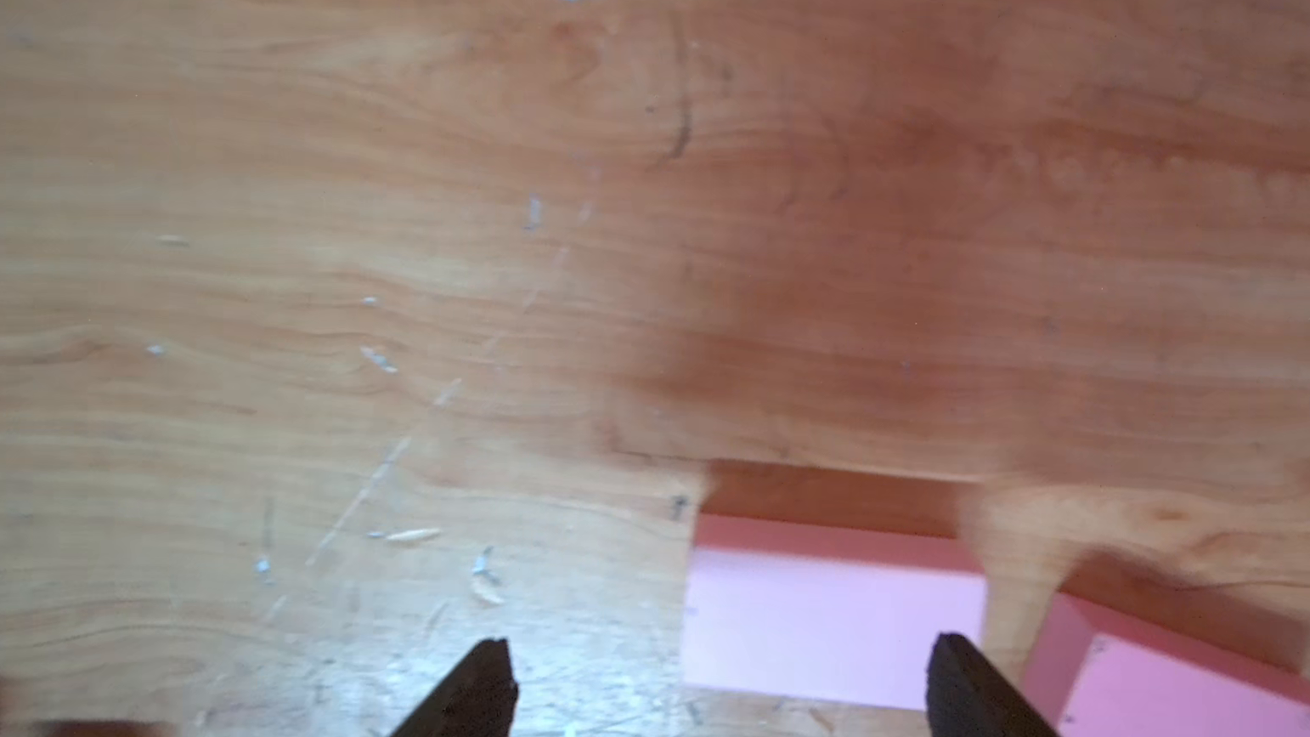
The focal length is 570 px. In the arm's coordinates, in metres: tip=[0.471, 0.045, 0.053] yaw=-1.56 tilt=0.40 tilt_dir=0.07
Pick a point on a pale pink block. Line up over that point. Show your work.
Pale pink block: pixel (816, 609)
Spot straight below the gripper: (730, 609)
Gap right in the picture: about 0.017 m
Gap up in the picture: about 0.001 m
Picture right, in the arm's axes = (cos(yaw), sin(yaw)) = (cos(-1.56), sin(-1.56)) = (0.011, -1.000)
Picture up, in the arm's axes = (-sin(yaw), cos(yaw)) = (1.000, 0.011)
Move = gap right * picture right + gap up * picture up = 0.017 * (0.011, -1.000) + 0.001 * (1.000, 0.011) = (0.001, -0.017) m
New position = tip + move = (0.471, 0.045) + (0.001, -0.017) = (0.472, 0.028) m
Length of the move = sqrt(0.001^2 + (-0.017)^2) = 0.017 m
Lined up to begin with (within 0.02 m)? 0.017 < 0.02, so yes
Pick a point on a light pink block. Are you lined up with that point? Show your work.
Light pink block: pixel (1190, 722)
Spot straight below the gripper: (730, 609)
Gap right in the picture: about 0.092 m
Gap up in the picture: about -0.019 m
Picture right, in the arm's axes = (cos(yaw), sin(yaw)) = (cos(-1.56), sin(-1.56)) = (0.011, -1.000)
Picture up, in the arm's axes = (-sin(yaw), cos(yaw)) = (1.000, 0.011)
Move = gap right * picture right + gap up * picture up = 0.092 * (0.011, -1.000) + (-0.019) * (1.000, 0.011) = (-0.018, -0.092) m
New position = tip + move = (0.471, 0.045) + (-0.018, -0.092) = (0.453, -0.047) m
Length of the move = sqrt((-0.018)^2 + (-0.092)^2) = 0.094 m
Lined up (within 0.02 m)? 0.094 >= 0.02, so no
